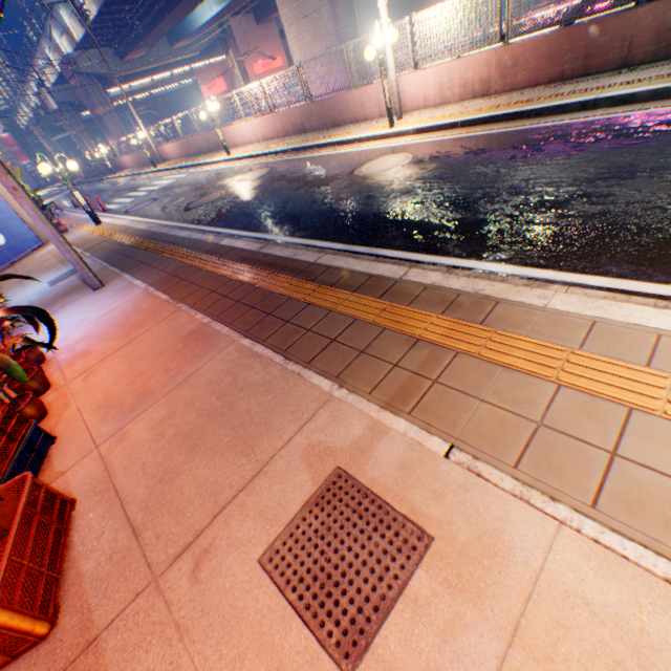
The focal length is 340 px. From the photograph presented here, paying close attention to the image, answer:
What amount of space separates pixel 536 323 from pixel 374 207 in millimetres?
4178

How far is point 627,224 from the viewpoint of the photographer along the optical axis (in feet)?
11.4

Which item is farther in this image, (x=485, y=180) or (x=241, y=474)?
(x=485, y=180)

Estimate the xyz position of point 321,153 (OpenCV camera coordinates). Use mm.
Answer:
(-477, -6129, 11305)

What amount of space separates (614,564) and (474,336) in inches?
60.3

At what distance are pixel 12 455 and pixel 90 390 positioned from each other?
103cm

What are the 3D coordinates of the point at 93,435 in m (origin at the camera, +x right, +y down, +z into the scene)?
(-2.18, 0.90, 3.02)

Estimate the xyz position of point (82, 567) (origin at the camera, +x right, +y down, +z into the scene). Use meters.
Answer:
(-1.56, 1.43, 2.07)

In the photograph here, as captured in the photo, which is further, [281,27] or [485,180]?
[281,27]

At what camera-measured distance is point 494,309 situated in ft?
9.05

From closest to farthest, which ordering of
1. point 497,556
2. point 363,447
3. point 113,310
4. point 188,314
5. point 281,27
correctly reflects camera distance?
1. point 497,556
2. point 363,447
3. point 188,314
4. point 113,310
5. point 281,27

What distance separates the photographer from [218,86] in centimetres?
4444

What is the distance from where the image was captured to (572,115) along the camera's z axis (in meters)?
6.61

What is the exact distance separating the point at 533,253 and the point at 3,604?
4744mm

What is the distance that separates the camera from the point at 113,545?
2.12 m

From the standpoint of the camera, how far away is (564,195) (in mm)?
4312

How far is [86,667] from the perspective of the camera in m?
1.66

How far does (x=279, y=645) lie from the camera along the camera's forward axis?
151cm

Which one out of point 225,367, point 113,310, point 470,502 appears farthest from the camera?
point 113,310

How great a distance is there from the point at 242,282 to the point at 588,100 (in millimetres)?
7446

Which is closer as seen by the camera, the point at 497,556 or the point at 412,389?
the point at 497,556

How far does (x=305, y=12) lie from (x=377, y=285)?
1512 centimetres

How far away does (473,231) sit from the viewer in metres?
4.29
